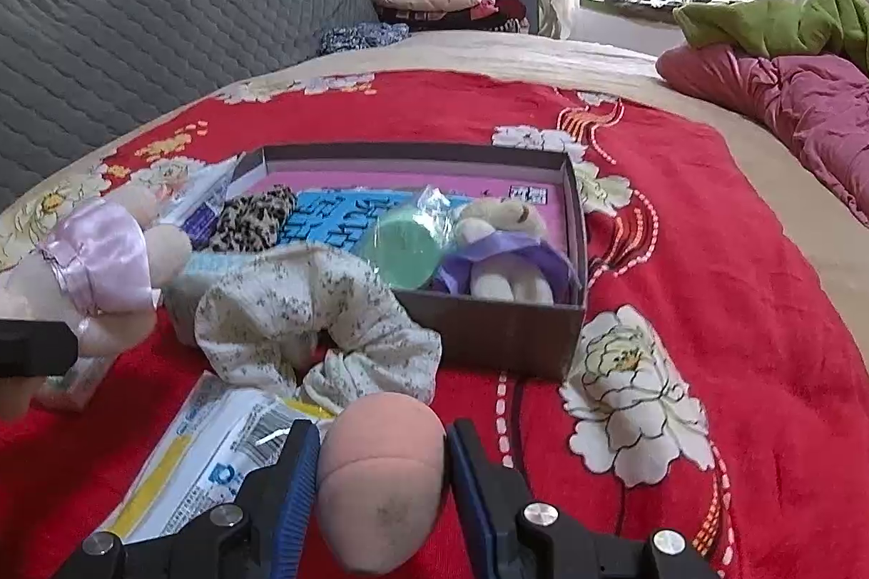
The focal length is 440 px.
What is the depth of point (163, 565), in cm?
6.6
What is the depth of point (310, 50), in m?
1.18
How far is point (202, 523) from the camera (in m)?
0.07
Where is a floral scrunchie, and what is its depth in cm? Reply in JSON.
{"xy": [312, 322], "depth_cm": 17.7}
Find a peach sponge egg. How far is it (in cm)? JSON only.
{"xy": [379, 490], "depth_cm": 9.9}
